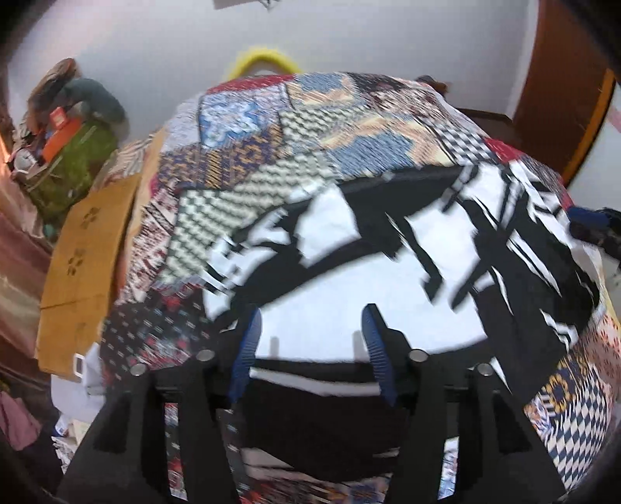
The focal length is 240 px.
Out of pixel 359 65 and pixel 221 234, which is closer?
pixel 221 234

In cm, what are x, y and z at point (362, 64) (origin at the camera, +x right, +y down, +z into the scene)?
(30.3, -111.3, 108.2)

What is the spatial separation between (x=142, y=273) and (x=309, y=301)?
0.261 m

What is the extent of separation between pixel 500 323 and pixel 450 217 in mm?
118

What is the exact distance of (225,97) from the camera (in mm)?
470

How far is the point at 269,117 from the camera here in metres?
0.430

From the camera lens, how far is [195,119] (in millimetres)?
445

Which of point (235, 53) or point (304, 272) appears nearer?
point (304, 272)

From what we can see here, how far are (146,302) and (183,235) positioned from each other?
13.2 cm

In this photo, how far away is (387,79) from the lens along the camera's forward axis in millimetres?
508

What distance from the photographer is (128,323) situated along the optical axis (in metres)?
0.209

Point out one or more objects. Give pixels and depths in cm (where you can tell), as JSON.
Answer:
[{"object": "patchwork bedspread", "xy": [272, 162], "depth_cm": 37.3}, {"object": "brown cardboard box", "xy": [85, 263]}, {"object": "black-and-white patterned garment", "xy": [348, 295], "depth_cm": 19.0}]

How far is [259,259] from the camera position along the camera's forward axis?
22.7 cm

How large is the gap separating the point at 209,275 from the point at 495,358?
286 millimetres

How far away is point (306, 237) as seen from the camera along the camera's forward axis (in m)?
0.227

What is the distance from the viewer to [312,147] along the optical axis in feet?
1.240

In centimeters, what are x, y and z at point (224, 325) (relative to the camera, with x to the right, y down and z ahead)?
(-8.4, 7.2, 20.9)

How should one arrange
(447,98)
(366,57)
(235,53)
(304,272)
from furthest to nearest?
(447,98)
(366,57)
(235,53)
(304,272)
